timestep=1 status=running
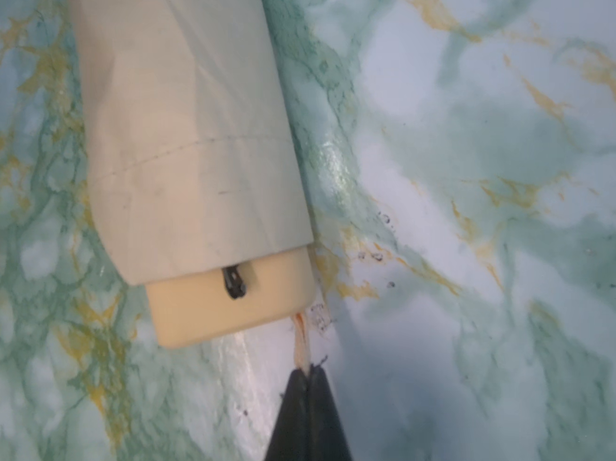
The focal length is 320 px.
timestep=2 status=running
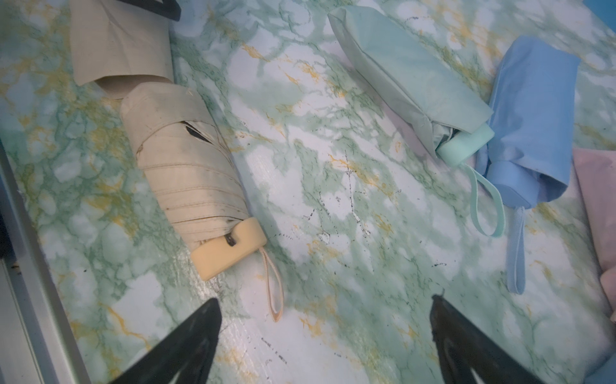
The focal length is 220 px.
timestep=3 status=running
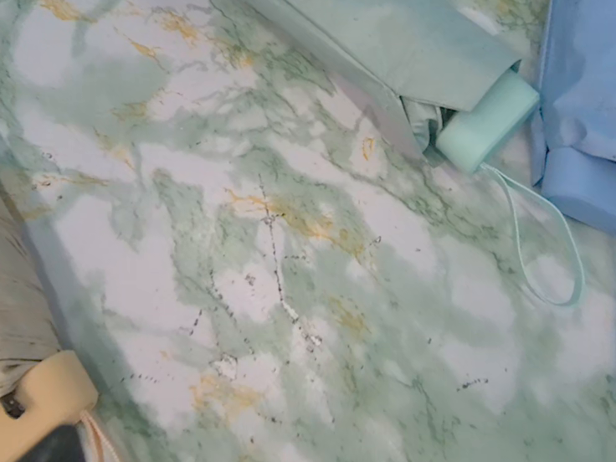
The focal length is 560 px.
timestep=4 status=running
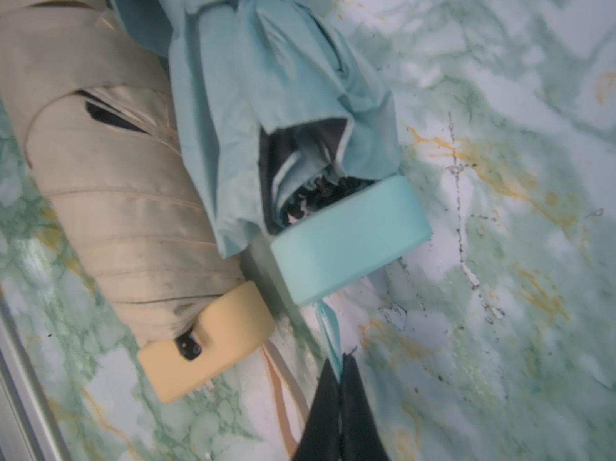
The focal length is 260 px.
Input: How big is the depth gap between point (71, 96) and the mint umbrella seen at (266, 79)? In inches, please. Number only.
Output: 1.2
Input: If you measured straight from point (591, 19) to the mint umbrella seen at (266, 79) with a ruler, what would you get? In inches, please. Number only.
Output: 5.3
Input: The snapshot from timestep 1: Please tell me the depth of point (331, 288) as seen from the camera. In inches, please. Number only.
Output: 4.8
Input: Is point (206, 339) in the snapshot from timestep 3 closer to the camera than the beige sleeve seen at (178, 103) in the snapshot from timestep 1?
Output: no
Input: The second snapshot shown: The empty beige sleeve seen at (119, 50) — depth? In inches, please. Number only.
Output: 7.7
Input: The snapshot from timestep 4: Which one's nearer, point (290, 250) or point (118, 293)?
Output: point (290, 250)
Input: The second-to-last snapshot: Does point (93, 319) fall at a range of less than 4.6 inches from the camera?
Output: no
